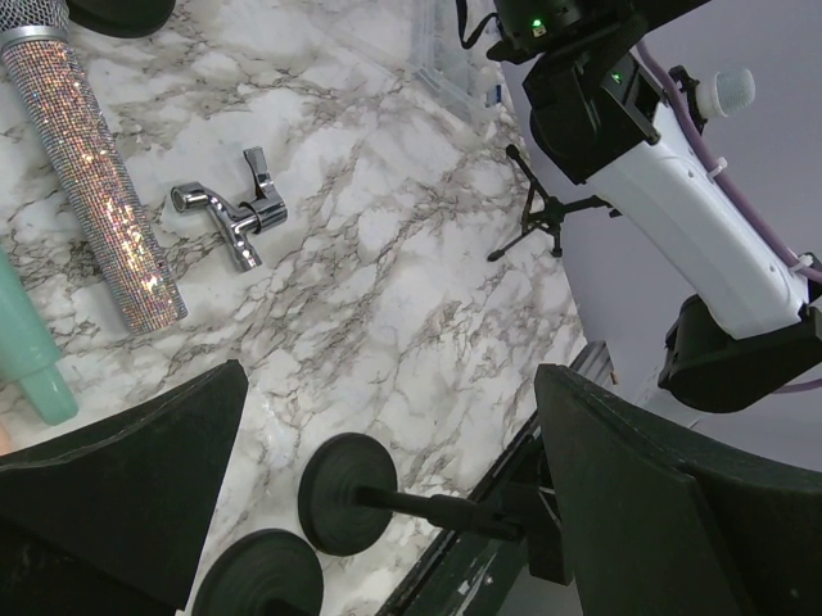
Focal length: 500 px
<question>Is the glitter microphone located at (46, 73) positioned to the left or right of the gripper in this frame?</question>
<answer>Left.</answer>
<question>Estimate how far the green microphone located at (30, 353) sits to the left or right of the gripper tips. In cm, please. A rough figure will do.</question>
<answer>Left by 22 cm.</answer>
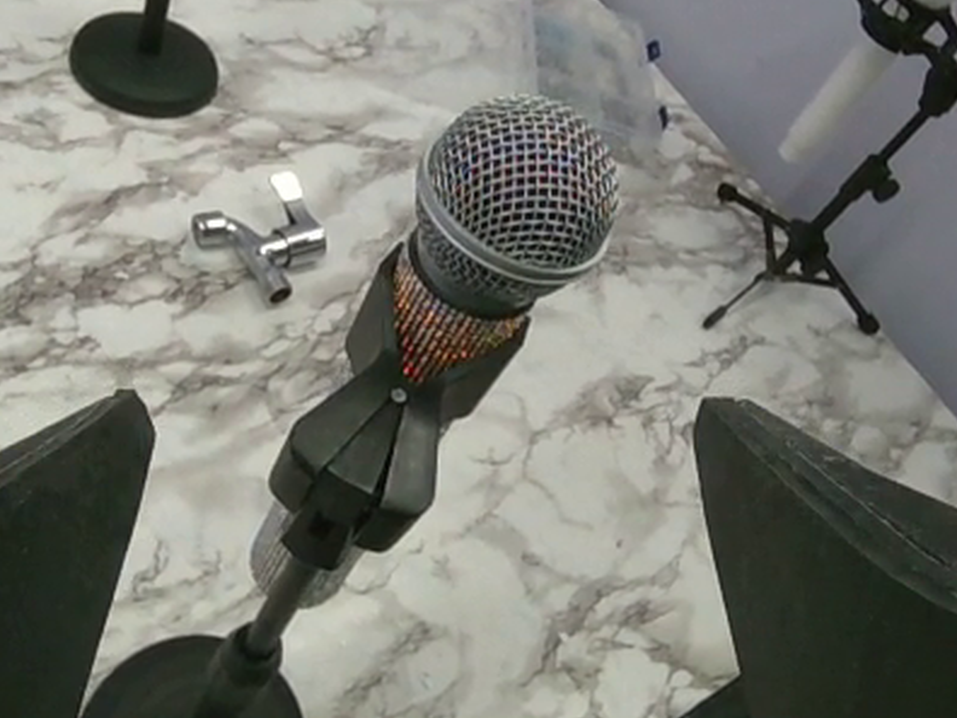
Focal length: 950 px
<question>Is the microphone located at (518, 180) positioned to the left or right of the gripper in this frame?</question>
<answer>Right.</answer>
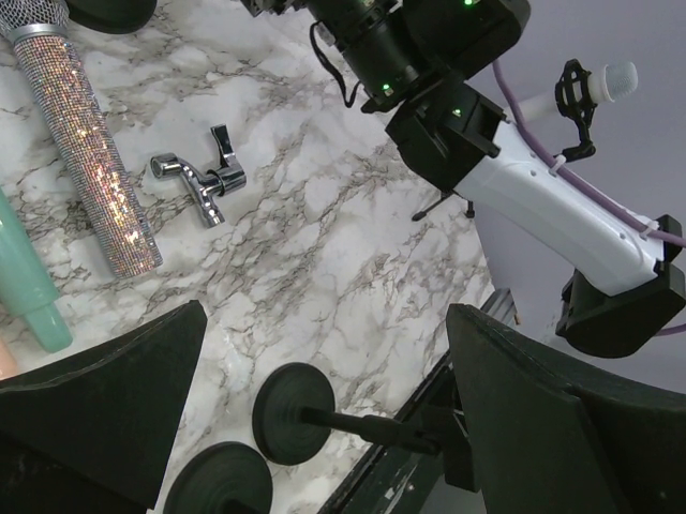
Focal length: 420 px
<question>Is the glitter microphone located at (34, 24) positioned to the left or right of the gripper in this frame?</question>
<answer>Left.</answer>
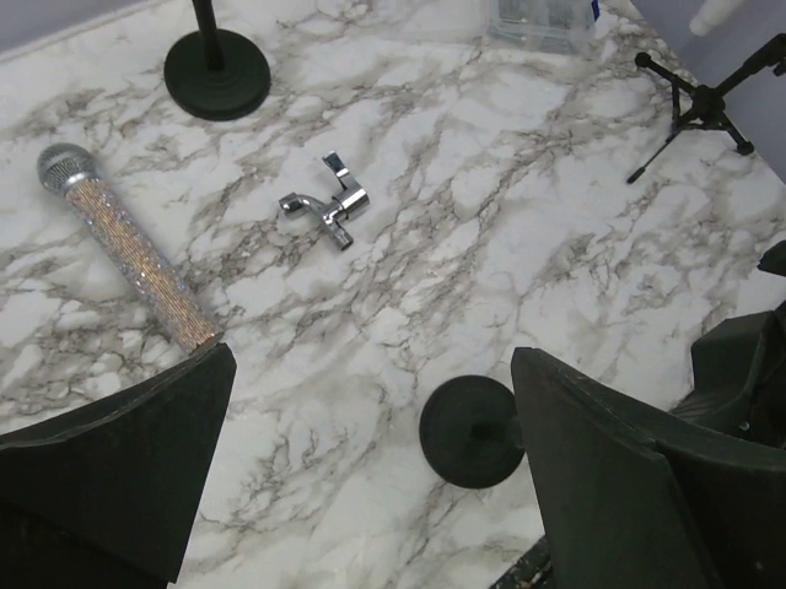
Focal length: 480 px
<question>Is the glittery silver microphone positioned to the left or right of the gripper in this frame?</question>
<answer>Left.</answer>
